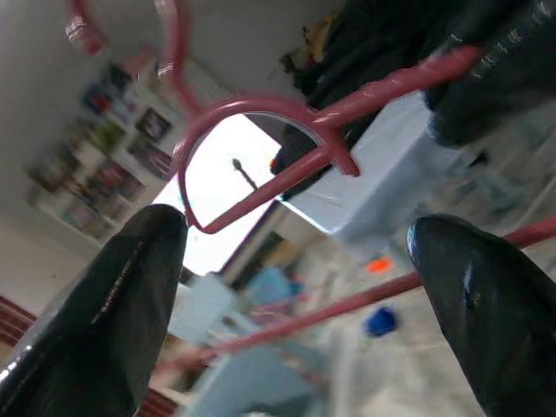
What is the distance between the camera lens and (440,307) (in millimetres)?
84

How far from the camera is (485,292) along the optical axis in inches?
2.65

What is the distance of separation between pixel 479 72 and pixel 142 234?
0.285 feet

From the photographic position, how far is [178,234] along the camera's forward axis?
0.090 metres

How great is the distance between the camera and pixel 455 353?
7.7 centimetres

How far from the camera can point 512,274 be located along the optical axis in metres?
0.063

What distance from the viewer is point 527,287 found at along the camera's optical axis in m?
0.061

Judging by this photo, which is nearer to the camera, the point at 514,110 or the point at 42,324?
the point at 42,324

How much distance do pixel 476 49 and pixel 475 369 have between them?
0.249 feet

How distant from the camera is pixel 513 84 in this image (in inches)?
3.06

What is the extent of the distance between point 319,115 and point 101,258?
83 millimetres

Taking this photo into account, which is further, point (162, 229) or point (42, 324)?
point (162, 229)

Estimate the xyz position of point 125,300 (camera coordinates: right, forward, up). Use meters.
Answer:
(-0.027, 0.061, -0.016)

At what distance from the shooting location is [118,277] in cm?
6.2

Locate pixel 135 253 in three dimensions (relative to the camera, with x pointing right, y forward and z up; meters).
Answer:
(-0.027, 0.067, -0.008)

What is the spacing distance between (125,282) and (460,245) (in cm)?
6.8

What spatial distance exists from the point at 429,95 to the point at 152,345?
0.343ft

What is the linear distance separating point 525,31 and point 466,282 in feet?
0.174

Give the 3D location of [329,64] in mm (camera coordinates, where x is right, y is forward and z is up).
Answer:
(88, 605, 250)

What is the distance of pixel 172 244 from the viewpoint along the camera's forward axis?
8.4 centimetres
